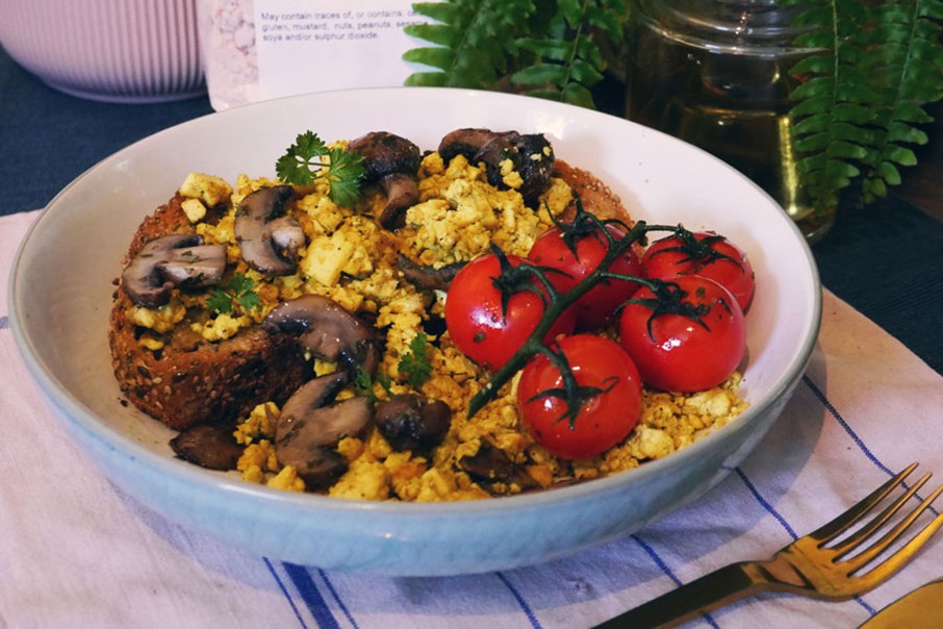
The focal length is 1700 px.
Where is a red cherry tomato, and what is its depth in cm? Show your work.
Location: (488, 313)
Edges: (448, 288), (551, 340)
Size in pixels = sqrt((551 - 448)^2 + (340 - 288)^2) = 115 px
Physical size: about 3.2 cm
Distance from the camera = focal length * physical size / size in pixels = 1700 * 3.2 / 115 = 47.3 cm
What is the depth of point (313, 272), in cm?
48.1
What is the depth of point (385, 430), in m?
0.438
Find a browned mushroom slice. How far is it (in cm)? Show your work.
Location: (327, 330)
Edges: (276, 306), (379, 356)
Size in pixels = sqrt((379 - 276)^2 + (356 - 306)^2) = 114 px
Physical size: about 3.1 cm
Distance from the camera = focal length * physical size / size in pixels = 1700 * 3.1 / 114 = 46.2 cm
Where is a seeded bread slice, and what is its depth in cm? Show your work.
Location: (195, 357)
Edges: (117, 288), (254, 405)
Size in pixels = sqrt((254 - 117)^2 + (405 - 288)^2) = 180 px
Physical size: about 5.0 cm
Distance from the camera = focal length * physical size / size in pixels = 1700 * 5.0 / 180 = 47.2 cm
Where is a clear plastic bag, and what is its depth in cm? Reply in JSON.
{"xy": [317, 3], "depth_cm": 66.1}
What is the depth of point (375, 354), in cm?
46.7
